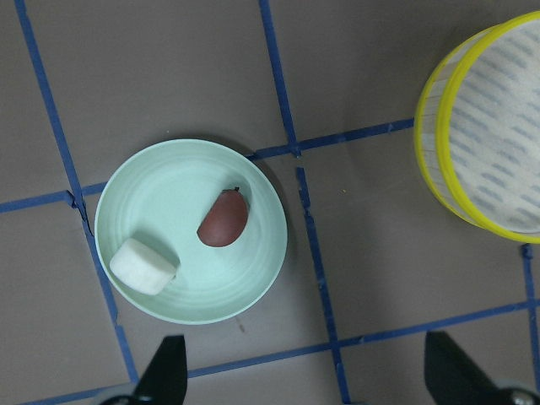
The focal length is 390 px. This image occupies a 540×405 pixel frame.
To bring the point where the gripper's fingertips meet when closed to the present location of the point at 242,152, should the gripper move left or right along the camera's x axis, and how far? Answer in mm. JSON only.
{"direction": "left", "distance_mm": 45}

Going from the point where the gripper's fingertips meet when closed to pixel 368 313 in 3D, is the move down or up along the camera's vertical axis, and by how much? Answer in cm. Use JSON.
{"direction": "down", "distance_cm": 7.2}

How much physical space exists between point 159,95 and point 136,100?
0.081 ft

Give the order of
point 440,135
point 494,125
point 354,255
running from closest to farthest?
point 440,135 < point 494,125 < point 354,255

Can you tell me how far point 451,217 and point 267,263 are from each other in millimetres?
217

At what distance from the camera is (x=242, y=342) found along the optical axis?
466 millimetres

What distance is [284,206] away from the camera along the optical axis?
439 mm

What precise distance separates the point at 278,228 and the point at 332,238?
0.219ft

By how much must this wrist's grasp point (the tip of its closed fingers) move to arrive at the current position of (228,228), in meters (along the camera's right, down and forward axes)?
(-0.057, -0.033, 0.233)

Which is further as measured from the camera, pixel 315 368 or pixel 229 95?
pixel 315 368

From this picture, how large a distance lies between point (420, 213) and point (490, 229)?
7.4 centimetres

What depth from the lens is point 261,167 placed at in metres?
0.430

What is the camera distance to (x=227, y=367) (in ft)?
1.546

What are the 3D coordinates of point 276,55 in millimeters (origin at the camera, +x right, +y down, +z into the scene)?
(4, -156, 411)

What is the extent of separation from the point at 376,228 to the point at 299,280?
0.108m

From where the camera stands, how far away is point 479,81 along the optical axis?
385 mm

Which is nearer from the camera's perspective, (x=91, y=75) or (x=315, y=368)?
(x=91, y=75)

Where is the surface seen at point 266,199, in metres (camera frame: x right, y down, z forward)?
(-0.007, -0.005, 0.423)

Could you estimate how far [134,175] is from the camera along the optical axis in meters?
0.413

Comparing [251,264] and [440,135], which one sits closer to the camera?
[440,135]

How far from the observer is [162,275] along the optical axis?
409 millimetres

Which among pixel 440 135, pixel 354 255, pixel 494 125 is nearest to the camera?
pixel 440 135

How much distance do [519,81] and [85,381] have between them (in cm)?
58.3

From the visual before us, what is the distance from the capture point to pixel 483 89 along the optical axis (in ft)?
1.271

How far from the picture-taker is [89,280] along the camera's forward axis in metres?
0.445

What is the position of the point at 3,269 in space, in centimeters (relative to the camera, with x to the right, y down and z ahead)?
(-30.3, 7.4, 43.9)

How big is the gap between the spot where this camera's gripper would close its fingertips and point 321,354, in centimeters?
33.8
